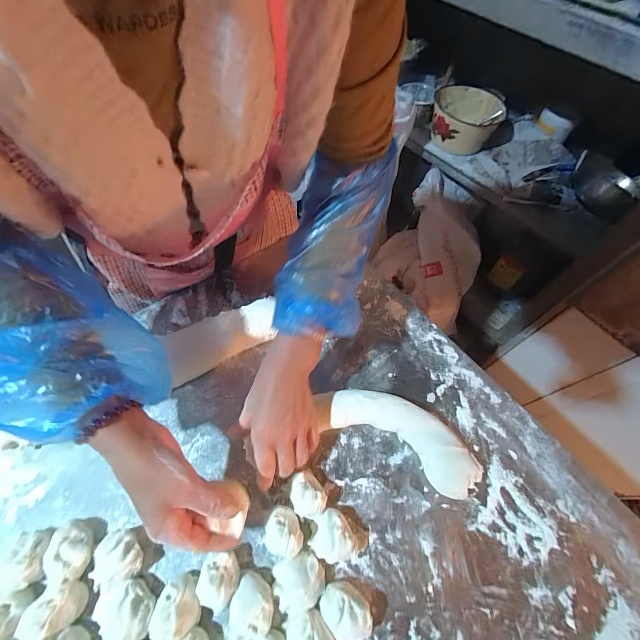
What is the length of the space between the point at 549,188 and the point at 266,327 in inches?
37.20

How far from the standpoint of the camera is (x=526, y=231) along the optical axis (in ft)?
3.460

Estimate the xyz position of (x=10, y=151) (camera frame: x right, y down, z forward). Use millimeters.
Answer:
(-206, -112, 214)

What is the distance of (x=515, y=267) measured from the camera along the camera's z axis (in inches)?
43.57

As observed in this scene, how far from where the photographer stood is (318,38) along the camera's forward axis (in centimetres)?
21.4

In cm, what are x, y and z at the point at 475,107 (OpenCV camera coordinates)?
(49.4, -67.5, 101.8)

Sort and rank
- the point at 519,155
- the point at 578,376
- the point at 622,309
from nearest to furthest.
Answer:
the point at 622,309
the point at 578,376
the point at 519,155

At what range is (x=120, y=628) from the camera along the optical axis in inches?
12.23

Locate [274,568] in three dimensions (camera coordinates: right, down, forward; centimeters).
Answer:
(-5.1, 27.9, 36.0)

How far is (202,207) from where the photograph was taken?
0.998ft

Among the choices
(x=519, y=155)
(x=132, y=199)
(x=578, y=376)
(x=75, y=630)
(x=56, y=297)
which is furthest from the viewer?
(x=519, y=155)

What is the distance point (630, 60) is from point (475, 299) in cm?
74.7

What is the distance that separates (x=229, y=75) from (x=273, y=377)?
27.7 centimetres

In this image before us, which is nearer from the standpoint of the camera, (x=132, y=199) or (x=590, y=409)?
(x=132, y=199)

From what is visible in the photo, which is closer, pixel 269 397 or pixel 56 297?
pixel 56 297

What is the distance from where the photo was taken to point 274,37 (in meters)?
0.210

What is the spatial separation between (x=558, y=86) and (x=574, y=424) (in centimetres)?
110.1

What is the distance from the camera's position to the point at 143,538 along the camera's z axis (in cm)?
37.1

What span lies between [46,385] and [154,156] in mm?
193

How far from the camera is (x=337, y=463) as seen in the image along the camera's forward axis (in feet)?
1.386

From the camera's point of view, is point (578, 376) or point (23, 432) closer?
point (23, 432)

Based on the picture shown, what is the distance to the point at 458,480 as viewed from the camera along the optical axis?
0.396 metres

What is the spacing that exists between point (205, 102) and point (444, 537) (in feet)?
1.633
